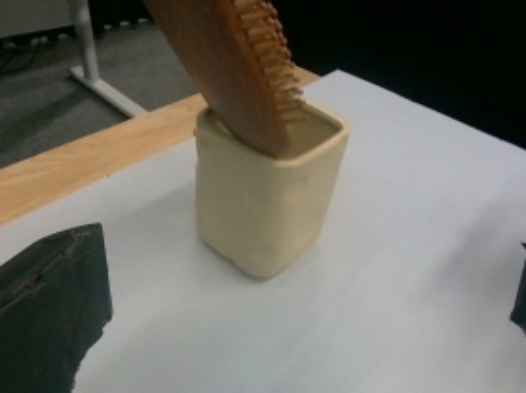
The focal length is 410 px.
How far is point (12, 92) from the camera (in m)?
1.62
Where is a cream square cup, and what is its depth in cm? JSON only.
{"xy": [268, 192], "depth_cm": 24.9}
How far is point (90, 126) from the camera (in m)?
1.51
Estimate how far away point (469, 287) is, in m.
0.34
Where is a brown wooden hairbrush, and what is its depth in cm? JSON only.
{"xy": [232, 63], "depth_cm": 18.7}
